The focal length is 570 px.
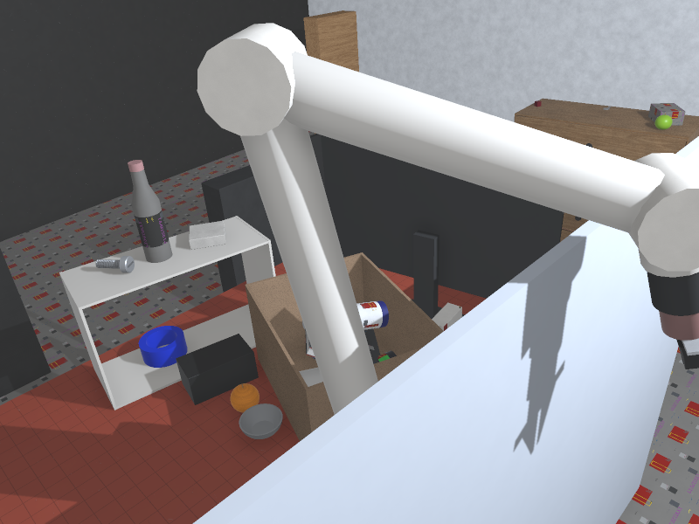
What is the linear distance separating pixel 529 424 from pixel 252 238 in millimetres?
787

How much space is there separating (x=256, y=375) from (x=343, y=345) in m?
0.619

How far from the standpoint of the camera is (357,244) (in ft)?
4.955

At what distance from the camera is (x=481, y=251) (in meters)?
1.302

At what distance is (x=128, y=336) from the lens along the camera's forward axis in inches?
107.48

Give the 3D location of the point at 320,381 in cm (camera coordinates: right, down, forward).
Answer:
(-6.5, 26.4, 126.8)

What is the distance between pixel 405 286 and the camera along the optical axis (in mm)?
1680

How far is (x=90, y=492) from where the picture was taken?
1108mm

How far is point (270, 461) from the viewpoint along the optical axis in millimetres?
1148

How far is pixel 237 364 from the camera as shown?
1320mm

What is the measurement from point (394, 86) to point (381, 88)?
0.057 ft

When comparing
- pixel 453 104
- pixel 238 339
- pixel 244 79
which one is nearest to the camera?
pixel 244 79

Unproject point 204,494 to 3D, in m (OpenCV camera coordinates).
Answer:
(-0.274, 0.442, 1.088)

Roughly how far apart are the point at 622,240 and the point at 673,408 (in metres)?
1.541

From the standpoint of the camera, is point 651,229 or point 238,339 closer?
point 651,229

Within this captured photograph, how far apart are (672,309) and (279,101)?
1.780ft

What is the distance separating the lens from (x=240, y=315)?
62.69 inches

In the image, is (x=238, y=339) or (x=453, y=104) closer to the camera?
(x=453, y=104)

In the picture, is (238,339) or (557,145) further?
(238,339)

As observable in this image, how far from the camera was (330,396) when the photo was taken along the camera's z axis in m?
0.863

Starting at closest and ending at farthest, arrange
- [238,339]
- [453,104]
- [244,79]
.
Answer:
[244,79], [453,104], [238,339]

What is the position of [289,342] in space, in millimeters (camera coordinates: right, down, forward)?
(-150, 203, 1441)

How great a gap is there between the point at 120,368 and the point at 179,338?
0.530 ft
